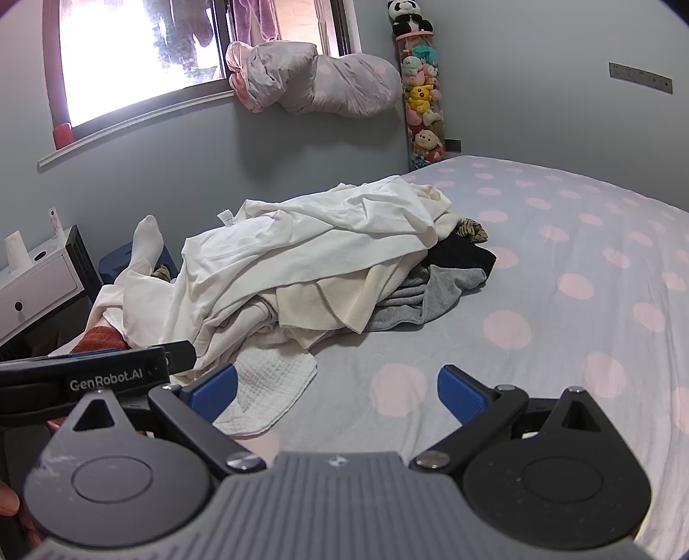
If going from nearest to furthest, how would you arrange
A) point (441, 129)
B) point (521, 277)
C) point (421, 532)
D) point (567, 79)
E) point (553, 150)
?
point (421, 532) → point (521, 277) → point (567, 79) → point (553, 150) → point (441, 129)

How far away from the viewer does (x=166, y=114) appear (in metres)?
1.026

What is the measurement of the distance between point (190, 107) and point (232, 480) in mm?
1431

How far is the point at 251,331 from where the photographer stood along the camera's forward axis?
36.4 centimetres

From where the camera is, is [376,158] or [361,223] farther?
[376,158]

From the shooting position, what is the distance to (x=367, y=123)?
1.649 meters

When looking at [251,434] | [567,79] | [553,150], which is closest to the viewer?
[251,434]

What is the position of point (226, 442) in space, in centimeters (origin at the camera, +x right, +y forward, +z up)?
(-2.6, 6.4, -3.4)

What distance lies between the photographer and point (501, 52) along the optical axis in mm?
1246

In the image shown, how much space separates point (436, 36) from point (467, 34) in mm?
211

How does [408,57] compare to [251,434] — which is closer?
[251,434]

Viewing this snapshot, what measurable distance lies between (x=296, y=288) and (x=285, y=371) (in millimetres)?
98

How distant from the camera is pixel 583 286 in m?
0.419

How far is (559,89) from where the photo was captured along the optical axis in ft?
3.717

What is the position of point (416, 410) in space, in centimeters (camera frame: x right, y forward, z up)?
(8.0, 31.4, -12.4)

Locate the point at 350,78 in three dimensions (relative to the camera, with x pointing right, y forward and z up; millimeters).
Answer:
(56, 1386, 1083)

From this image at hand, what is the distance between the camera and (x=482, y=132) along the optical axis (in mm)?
1618

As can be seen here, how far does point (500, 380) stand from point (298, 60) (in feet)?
4.320

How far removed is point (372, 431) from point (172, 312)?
0.930 feet

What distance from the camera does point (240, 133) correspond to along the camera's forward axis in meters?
1.256

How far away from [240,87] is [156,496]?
1.427m

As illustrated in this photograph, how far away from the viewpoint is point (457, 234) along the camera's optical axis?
54.1cm

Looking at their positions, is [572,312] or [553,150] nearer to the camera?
[572,312]
